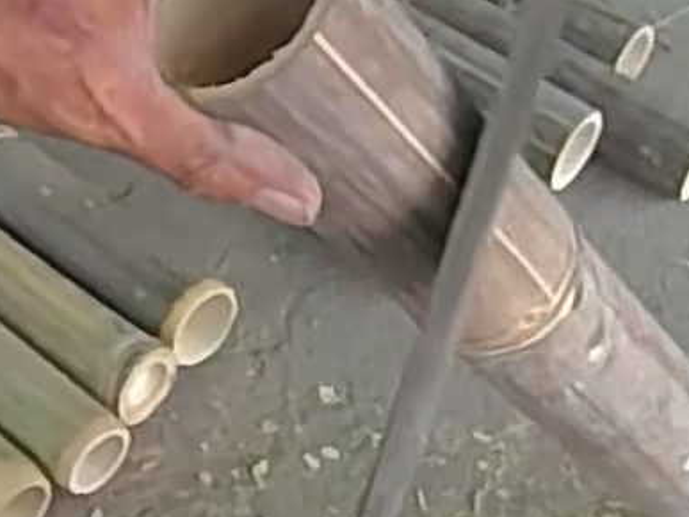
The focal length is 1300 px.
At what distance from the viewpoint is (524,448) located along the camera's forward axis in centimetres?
89.1

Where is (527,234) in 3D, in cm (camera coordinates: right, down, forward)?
(5.9, -0.8, 42.1)

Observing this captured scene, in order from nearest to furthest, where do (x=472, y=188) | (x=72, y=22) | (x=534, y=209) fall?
(x=72, y=22)
(x=472, y=188)
(x=534, y=209)

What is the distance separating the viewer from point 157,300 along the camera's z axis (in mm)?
882

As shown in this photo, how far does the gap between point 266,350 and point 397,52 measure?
599 mm

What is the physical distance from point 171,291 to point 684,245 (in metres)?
0.417

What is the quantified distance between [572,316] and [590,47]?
69.2 cm

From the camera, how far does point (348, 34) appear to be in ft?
1.093

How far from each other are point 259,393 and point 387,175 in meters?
0.557

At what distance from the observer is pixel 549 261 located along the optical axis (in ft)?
1.423

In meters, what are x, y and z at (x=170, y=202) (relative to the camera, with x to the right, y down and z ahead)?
(-0.136, -0.043, 1.014)

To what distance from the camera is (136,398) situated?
0.853m

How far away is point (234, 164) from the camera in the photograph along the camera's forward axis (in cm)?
33.6

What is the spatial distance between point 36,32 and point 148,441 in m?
0.588

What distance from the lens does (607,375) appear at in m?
0.490

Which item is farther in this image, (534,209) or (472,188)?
(534,209)

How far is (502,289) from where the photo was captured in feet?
1.391

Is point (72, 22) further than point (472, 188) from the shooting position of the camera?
No

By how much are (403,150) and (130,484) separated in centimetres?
54.3

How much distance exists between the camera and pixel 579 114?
94.7 cm

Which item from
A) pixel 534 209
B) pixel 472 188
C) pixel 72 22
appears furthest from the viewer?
pixel 534 209

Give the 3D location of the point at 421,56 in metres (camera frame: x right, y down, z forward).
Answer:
(0.021, -0.056, 0.365)
